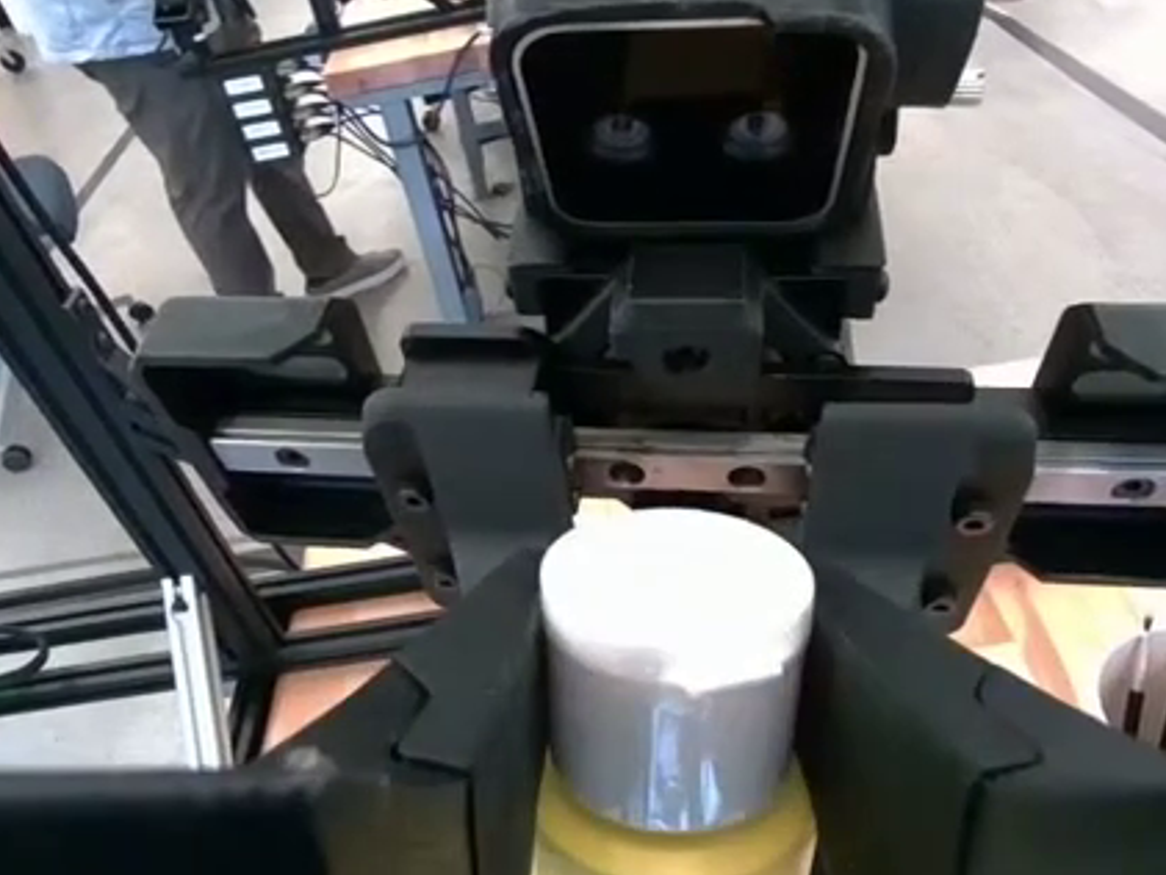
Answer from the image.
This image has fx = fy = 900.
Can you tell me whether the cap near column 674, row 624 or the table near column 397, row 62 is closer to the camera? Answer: The cap.
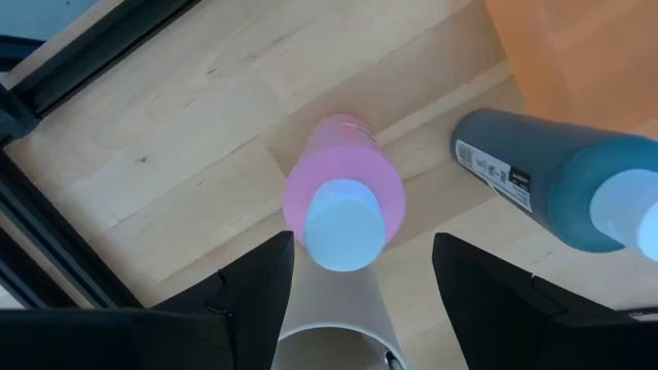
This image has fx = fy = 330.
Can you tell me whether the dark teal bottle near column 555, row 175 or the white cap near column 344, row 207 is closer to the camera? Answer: The white cap.
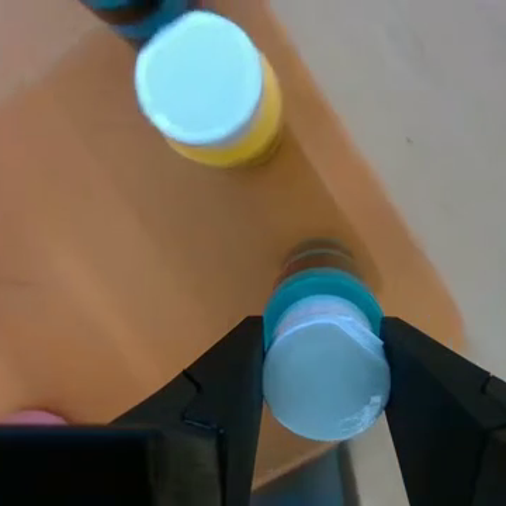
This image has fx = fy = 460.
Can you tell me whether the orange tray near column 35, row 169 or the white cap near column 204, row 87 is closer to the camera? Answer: The white cap.
